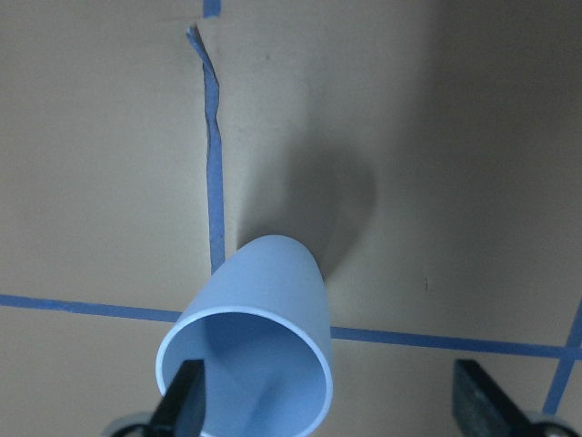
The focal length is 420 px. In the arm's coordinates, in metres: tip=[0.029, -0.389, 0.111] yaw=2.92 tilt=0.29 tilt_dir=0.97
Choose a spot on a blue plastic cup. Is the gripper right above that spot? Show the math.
Blue plastic cup: at (255, 323)
Spot straight below the gripper: (327, 344)
Offset right in the image ~ -0.044 m
Offset up in the image ~ -0.040 m, after correcting for the viewing angle (in raw pixels, the point is above the landing spot)
Image right, in the arm's axes = (cos(yaw), sin(yaw)) = (cos(2.92), sin(2.92)) = (-0.976, 0.220)
Image up, in the arm's axes = (-sin(yaw), cos(yaw)) = (-0.220, -0.976)
Move = offset right * image right + offset up * image up = -0.044 * (-0.976, 0.220) + (-0.040) * (-0.220, -0.976) = (0.052, 0.029) m
Goal = tip + move = (0.029, -0.389) + (0.052, 0.029) = (0.081, -0.360) m
Length of the move = sqrt(0.052**2 + 0.029**2) = 0.060 m
Lined up (within 0.02 m)? 0.060 >= 0.02, so no
